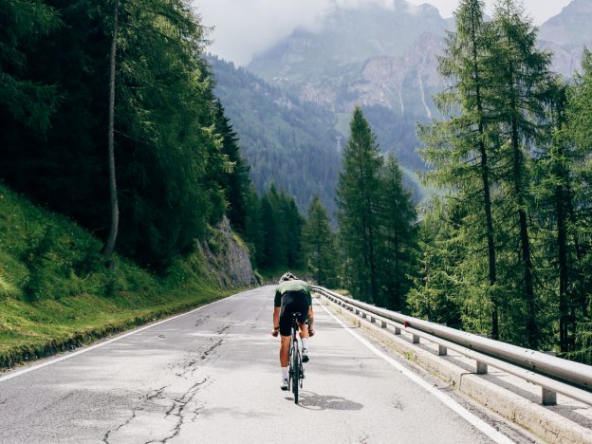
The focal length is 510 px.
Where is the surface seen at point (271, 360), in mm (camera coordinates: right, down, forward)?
(-466, 2656, 9827)

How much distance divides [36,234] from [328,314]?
12128 millimetres

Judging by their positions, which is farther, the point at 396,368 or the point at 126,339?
the point at 126,339

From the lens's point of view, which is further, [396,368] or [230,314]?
[230,314]

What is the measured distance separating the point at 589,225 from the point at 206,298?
19247 mm

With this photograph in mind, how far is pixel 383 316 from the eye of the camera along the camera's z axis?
14286 mm

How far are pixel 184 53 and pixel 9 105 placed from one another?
26.4ft

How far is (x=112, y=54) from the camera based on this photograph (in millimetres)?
20596

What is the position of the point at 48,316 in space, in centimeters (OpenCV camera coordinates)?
(-633, 242, 1307)

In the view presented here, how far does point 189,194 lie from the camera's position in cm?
2482

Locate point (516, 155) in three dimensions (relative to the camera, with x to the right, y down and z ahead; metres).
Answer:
(8.58, -2.60, 19.88)

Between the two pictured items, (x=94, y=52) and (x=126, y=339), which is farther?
(x=94, y=52)

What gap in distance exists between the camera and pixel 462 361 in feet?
27.1

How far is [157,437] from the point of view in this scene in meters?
4.90

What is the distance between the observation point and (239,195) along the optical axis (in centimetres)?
6742

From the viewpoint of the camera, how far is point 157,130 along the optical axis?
21583mm

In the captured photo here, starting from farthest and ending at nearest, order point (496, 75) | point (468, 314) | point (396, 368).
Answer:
point (468, 314)
point (496, 75)
point (396, 368)

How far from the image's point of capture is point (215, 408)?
6.09 m

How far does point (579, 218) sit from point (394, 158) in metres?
24.8

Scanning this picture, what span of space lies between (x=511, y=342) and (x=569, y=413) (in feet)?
53.5

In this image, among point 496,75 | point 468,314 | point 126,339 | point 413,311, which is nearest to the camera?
point 126,339

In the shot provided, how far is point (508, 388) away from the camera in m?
6.13

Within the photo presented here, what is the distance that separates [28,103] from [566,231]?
19.7 m
